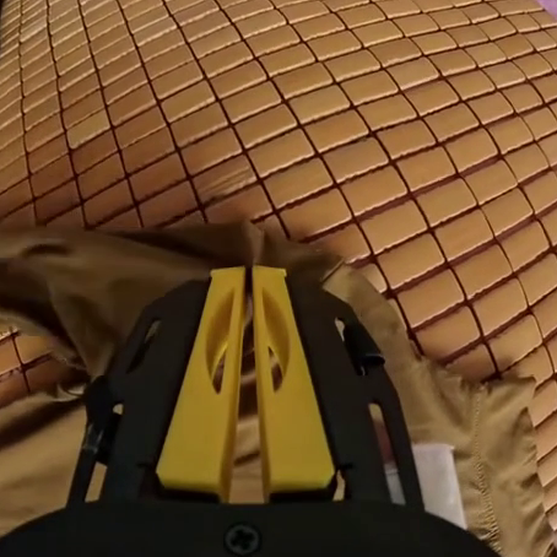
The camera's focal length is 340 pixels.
[request] The surface at (x=139, y=10) is how far from the camera, in cm?
[reply] Roughly 22.0 centimeters
[request] Any idea how far the surface at (x=27, y=194) is from the surface at (x=444, y=117), in cm?
[reply] Roughly 28.5 centimeters
[request] Estimate the distance that separates the surface at (x=302, y=23) and the surface at (x=385, y=81). [cm]
[reply] Roughly 7.6 centimeters
[request] farther from camera: the surface at (x=491, y=318) or the surface at (x=385, y=81)?
[reply] The surface at (x=385, y=81)
